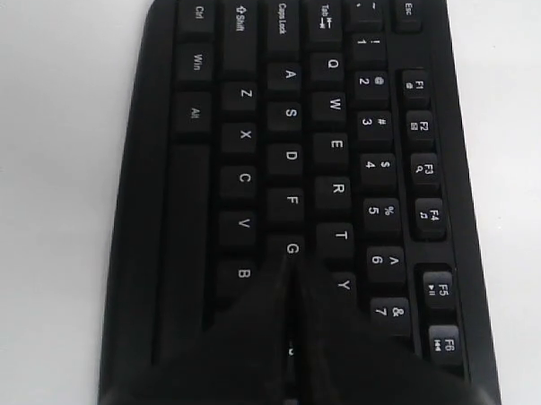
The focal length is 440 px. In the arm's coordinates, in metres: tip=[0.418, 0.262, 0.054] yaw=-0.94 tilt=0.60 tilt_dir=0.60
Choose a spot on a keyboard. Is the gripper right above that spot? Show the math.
Keyboard: at (296, 127)
Spot straight below the gripper: (282, 301)
Gap right in the picture ≈ 0.003 m
Gap up in the picture ≈ 0.071 m
Picture right, in the arm's axes = (cos(yaw), sin(yaw)) = (cos(-0.94), sin(-0.94)) = (0.590, -0.808)
Picture up, in the arm's axes = (-sin(yaw), cos(yaw)) = (0.808, 0.590)
Move = gap right × picture right + gap up × picture up = 0.003 × (0.590, -0.808) + 0.071 × (0.808, 0.590) = (0.059, 0.039) m
New position = tip + move = (0.418, 0.262) + (0.059, 0.039) = (0.477, 0.301) m
Distance to move = √(0.059² + 0.039²) = 0.071 m
Lined up (within 0.02 m)? 0.071 ≥ 0.02, so no
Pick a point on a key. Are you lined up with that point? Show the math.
Key: at (239, 11)
Spot straight below the gripper: (282, 301)
Gap right in the picture ≈ -0.023 m
Gap up in the picture ≈ 0.127 m
Picture right, in the arm's axes = (cos(yaw), sin(yaw)) = (cos(-0.94), sin(-0.94)) = (0.590, -0.808)
Picture up, in the arm's axes = (-sin(yaw), cos(yaw)) = (0.808, 0.590)
Move = gap right × picture right + gap up × picture up = -0.023 × (0.590, -0.808) + 0.127 × (0.808, 0.590) = (0.089, 0.094) m
New position = tip + move = (0.418, 0.262) + (0.089, 0.094) = (0.507, 0.356) m
Distance to move = √(0.089² + 0.094²) = 0.129 m
Lined up (within 0.02 m)? 0.129 ≥ 0.02, so no
